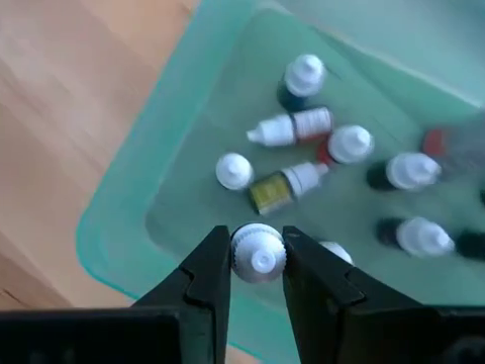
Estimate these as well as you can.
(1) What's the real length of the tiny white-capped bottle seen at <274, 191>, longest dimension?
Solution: Roughly 5.0 cm.
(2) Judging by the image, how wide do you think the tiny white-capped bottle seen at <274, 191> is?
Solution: Roughly 1.8 cm.
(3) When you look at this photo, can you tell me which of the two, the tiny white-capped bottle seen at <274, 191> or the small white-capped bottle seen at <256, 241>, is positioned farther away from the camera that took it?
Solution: The tiny white-capped bottle.
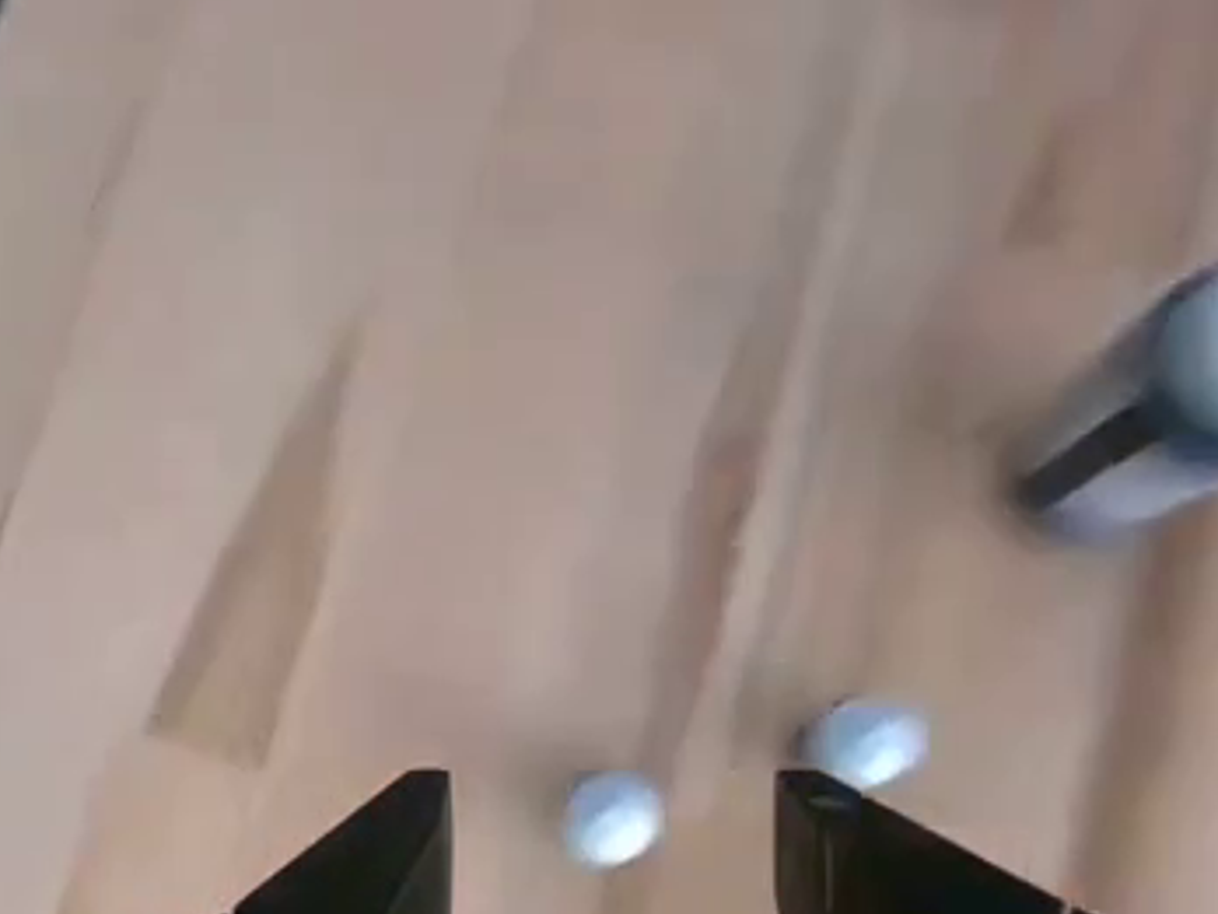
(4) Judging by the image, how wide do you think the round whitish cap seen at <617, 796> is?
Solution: Roughly 1.9 cm.
